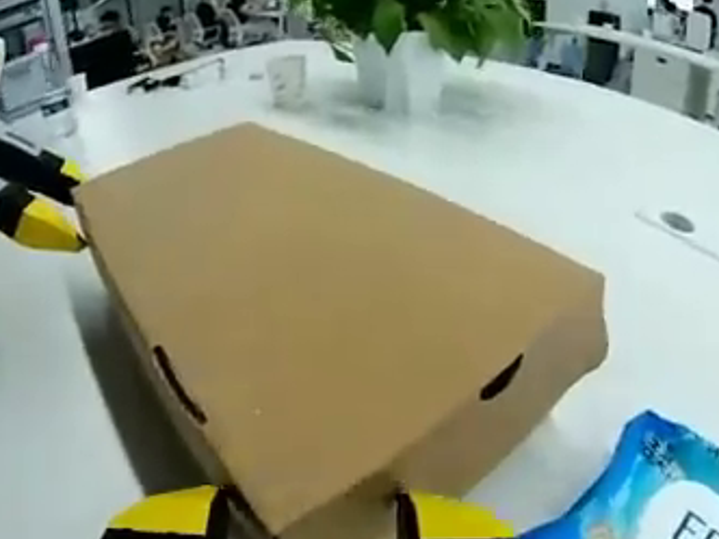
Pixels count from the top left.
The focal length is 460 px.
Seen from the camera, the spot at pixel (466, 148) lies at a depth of 54.2 cm.
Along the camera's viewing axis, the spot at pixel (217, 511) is 9.1 cm out.
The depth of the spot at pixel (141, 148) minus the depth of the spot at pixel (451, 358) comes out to 48.6 cm.
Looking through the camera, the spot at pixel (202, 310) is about 15.4 cm away.
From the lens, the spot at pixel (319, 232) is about 19.4 cm away.
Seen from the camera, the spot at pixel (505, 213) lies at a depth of 40.2 cm.
